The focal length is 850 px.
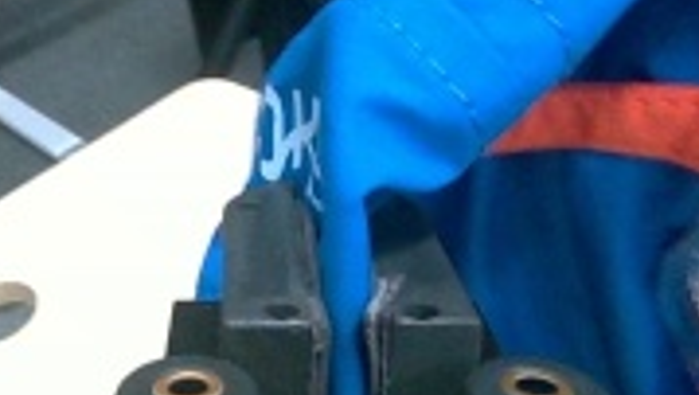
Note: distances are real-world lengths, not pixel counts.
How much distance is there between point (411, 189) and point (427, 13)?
0.03 m

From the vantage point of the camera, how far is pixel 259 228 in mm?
94

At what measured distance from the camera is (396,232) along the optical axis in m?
0.10

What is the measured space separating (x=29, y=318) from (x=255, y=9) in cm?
120.0

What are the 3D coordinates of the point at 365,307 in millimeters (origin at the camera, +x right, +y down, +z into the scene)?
(1, 11, 86)

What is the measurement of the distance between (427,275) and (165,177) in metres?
0.47

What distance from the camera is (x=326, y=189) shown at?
91mm

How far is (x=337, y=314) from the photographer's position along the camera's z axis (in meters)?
0.09

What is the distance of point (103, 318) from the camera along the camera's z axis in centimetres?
44.2

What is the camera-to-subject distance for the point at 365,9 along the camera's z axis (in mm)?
101

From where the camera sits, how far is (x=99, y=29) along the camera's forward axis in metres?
2.06

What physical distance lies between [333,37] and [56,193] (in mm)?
475

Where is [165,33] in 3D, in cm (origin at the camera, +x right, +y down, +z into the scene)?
(-44.6, -39.5, 202.3)

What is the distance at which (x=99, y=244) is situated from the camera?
19.31 inches

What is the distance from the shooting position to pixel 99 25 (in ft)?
6.84

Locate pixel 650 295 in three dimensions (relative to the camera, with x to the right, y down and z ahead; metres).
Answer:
(0.056, 0.019, 0.168)
